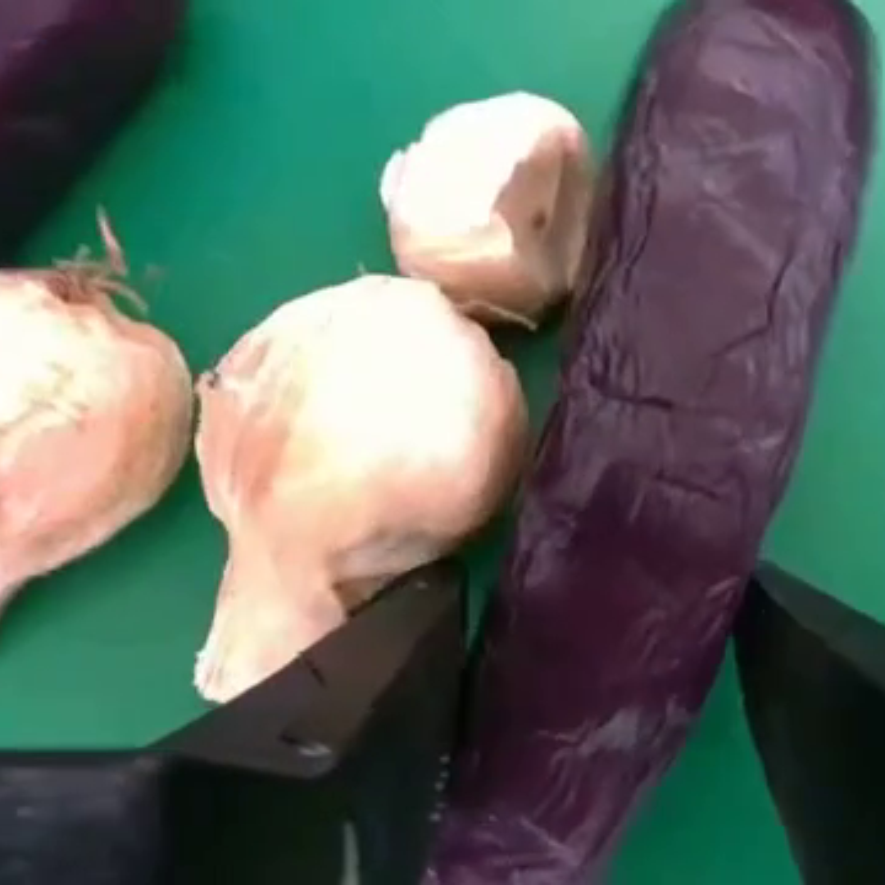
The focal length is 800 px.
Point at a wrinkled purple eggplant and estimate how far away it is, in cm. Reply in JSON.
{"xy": [728, 210], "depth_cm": 9.3}
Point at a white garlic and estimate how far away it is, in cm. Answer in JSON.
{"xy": [362, 438], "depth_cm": 9.7}
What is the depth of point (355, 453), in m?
0.10
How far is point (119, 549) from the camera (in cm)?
13.1
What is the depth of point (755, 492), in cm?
9.4
